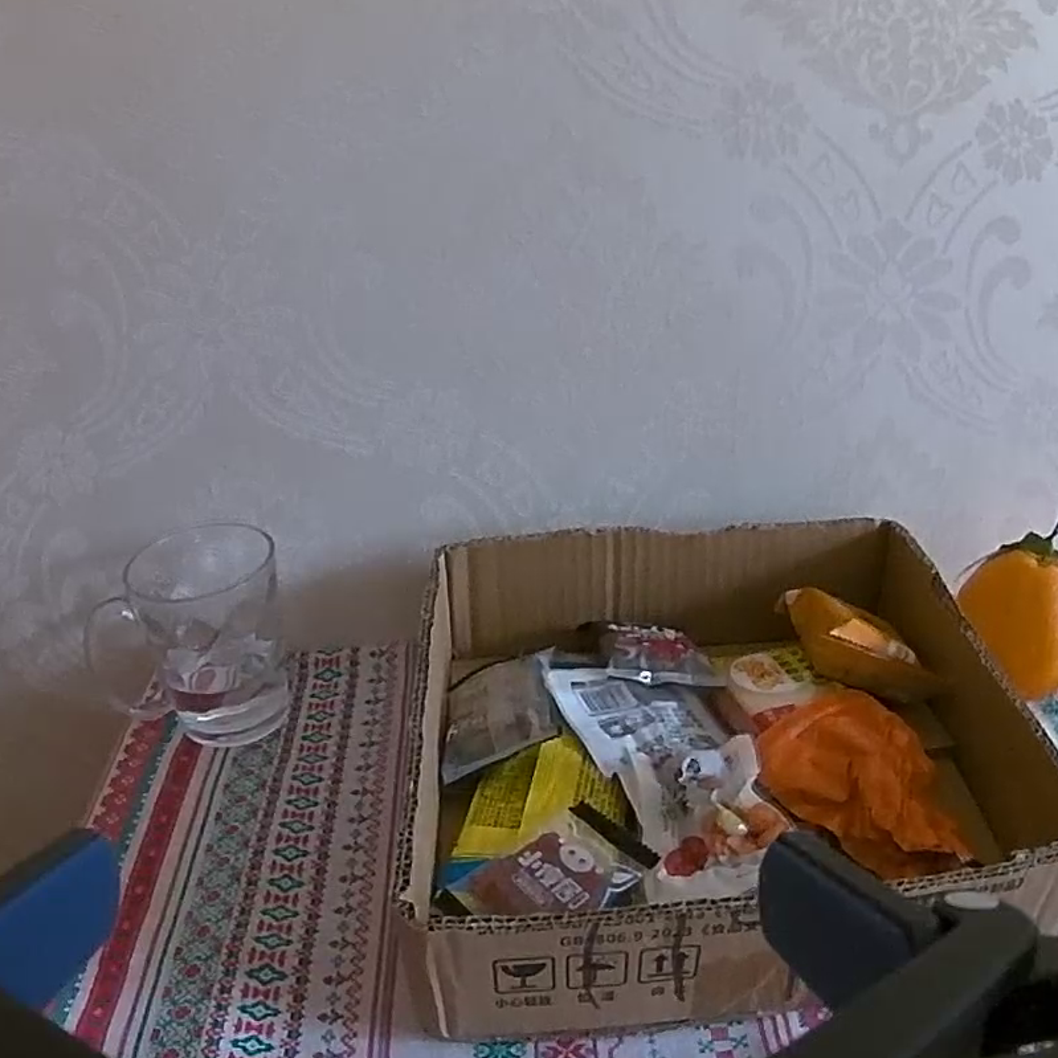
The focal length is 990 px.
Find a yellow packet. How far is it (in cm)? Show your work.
Location: (550, 777)
Edges: (468, 811), (608, 775)
Size in the image = √((608 - 468)² + (811 - 775)²) = 145 px
Real size ≈ 6.1 cm
Distance = focal length · real size / size in the image = 990 · 6.1 / 145 = 41.6 cm
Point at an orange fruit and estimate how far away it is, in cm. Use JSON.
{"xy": [1028, 597], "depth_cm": 45.2}
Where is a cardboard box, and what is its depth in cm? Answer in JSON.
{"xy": [498, 597], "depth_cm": 52.2}
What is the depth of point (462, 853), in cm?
38.4
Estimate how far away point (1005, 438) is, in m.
0.499
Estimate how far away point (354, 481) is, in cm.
52.1
